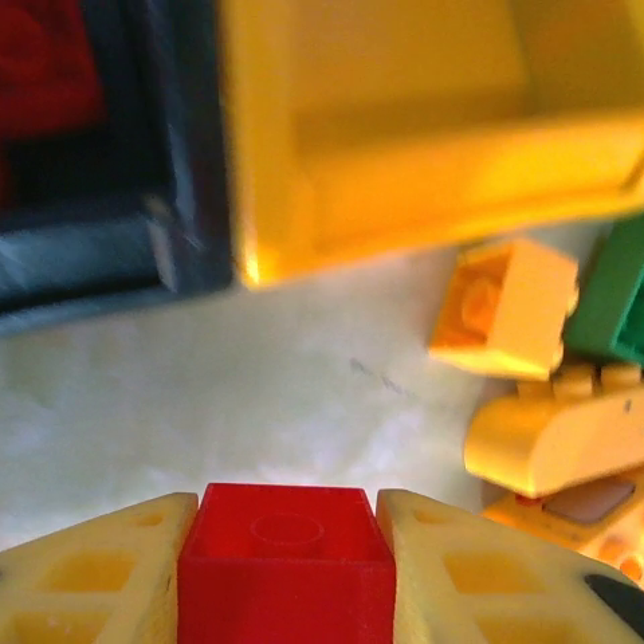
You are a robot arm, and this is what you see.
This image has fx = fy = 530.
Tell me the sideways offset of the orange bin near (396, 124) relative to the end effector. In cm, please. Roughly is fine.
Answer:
3 right
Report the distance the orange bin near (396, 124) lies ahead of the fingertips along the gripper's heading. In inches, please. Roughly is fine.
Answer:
4
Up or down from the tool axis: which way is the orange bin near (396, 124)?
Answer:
up
